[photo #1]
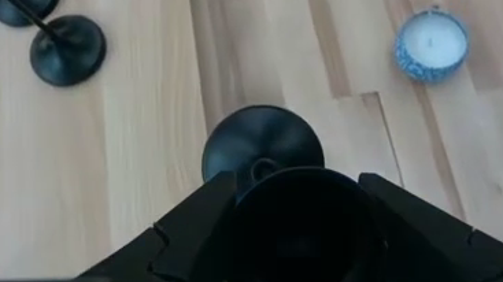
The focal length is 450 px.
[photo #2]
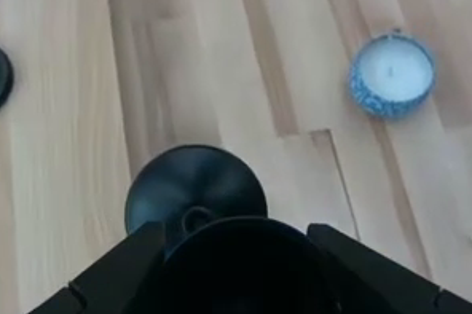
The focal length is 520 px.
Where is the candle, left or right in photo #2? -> Right
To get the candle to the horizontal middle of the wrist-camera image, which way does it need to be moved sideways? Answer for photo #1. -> Left
